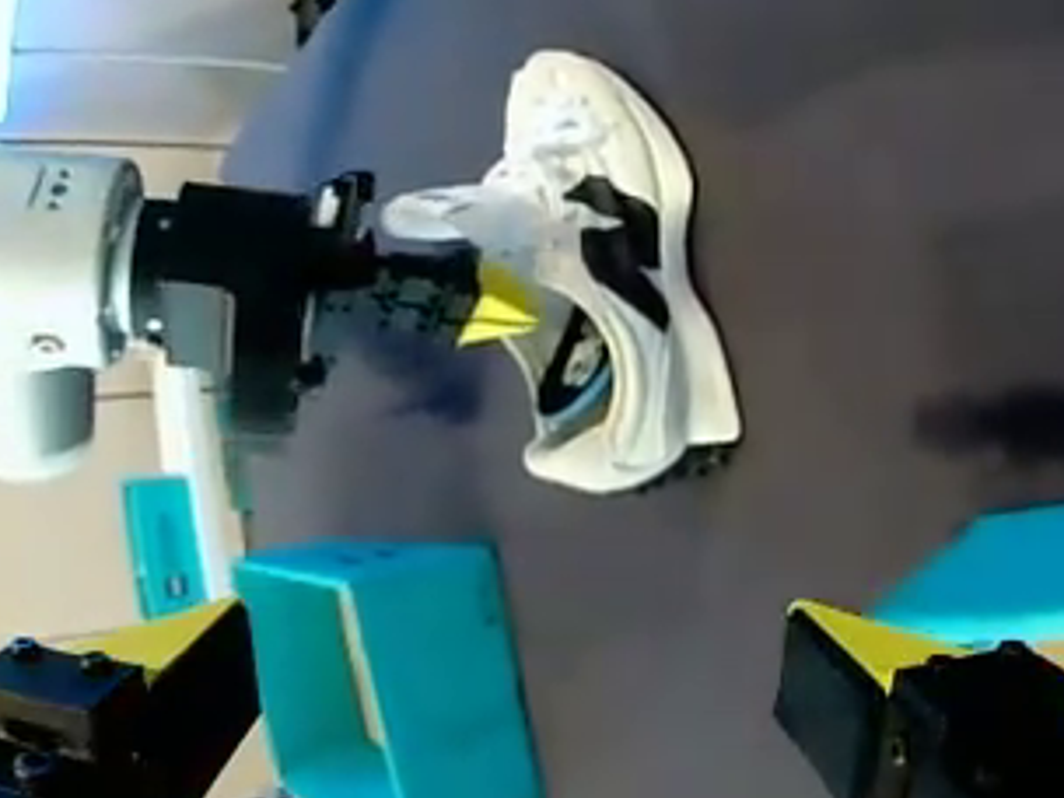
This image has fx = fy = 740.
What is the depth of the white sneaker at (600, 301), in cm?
43.0
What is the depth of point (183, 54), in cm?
231.8
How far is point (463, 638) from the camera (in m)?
0.58
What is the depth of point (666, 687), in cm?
47.2
